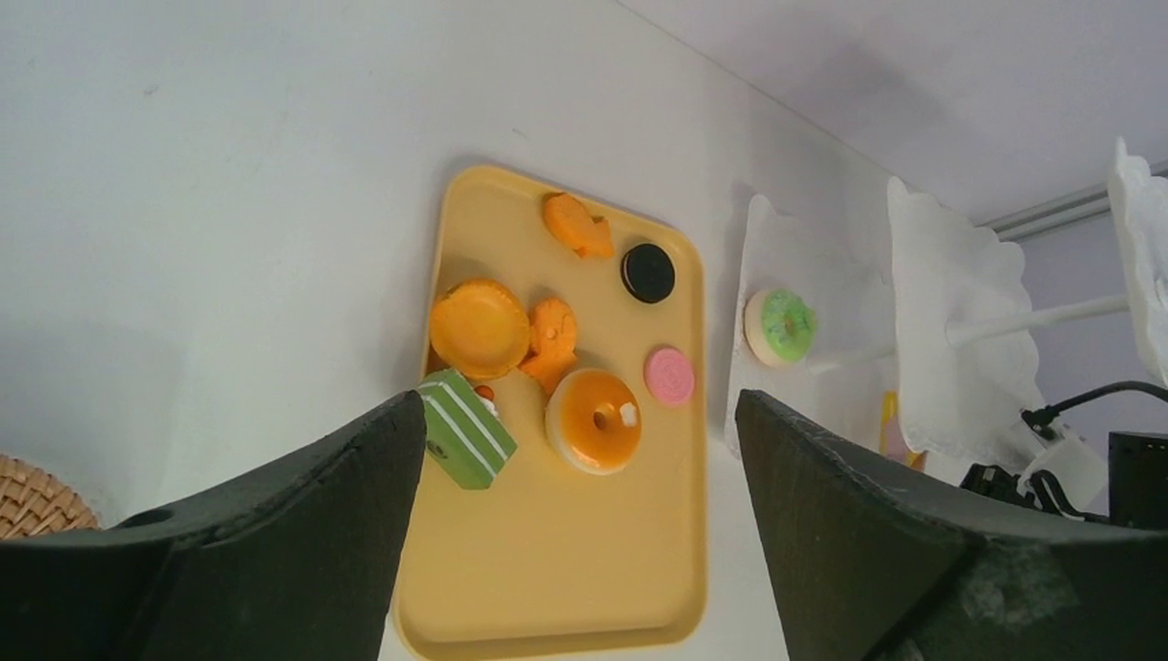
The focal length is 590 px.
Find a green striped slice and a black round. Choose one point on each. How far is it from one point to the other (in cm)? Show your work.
Green striped slice: pixel (466, 427), depth ≈ 32.7 cm
Black round: pixel (648, 270), depth ≈ 46.2 cm
Offset across the image ≈ 15.3 cm
Depth offset = 46.2 − 32.7 = 13.5 cm
Straight-line distance = √(offset across the image² + depth offset²) = √(15.3² + 13.5²) = 20.4 cm
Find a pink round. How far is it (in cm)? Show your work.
Location: (668, 375)
Edges: (669, 346), (669, 405)
Apparent size = 405 − 346 = 59 px
True size ≈ 4.6 cm
Distance from the camera = focal length × true size ÷ apparent size = 590 × 4.6 ÷ 59 = 46.0 cm
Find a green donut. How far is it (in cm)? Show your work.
Location: (780, 324)
Edges: (779, 289), (779, 366)
Apparent size = 366 − 289 = 77 px
True size ≈ 6.8 cm
Distance from the camera = focal length × true size ÷ apparent size = 590 × 6.8 ÷ 77 = 52.1 cm
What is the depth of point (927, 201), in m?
0.45
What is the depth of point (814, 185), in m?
0.63
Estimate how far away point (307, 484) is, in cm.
8.8
